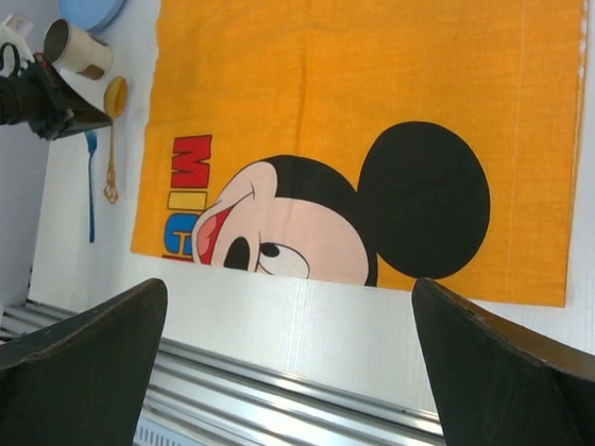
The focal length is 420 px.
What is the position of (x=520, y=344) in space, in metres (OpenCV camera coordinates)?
(0.047, 0.026, 0.087)

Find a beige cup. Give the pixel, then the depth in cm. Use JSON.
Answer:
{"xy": [75, 47], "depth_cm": 66.3}

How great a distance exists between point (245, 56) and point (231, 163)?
5.73 inches

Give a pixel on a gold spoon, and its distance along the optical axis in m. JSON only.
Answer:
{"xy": [114, 103], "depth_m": 0.700}

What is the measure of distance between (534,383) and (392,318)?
36.4 centimetres

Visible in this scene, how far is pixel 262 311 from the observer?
0.509 meters

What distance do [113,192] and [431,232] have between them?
1.686 ft

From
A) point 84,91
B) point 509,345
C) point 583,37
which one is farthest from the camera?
point 84,91

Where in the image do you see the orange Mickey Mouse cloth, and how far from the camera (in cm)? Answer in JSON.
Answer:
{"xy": [362, 76], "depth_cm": 47.1}

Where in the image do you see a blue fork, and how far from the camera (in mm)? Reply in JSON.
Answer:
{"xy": [91, 188], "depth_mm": 713}

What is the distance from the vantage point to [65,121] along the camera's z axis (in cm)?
55.4

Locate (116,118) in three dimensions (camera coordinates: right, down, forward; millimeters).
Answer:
(-304, -176, 697)

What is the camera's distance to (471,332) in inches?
3.97

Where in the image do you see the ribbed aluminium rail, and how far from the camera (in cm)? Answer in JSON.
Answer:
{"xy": [309, 395], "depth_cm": 46.6}

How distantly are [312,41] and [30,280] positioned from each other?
69.1 cm

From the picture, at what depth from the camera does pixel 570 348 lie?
3.34 inches

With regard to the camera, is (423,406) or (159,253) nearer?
(423,406)

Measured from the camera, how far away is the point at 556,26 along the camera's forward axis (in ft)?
1.242

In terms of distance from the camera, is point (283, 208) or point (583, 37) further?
point (283, 208)

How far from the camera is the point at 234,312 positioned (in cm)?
53.1

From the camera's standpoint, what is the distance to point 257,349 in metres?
0.508

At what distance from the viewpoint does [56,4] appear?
33.77 inches
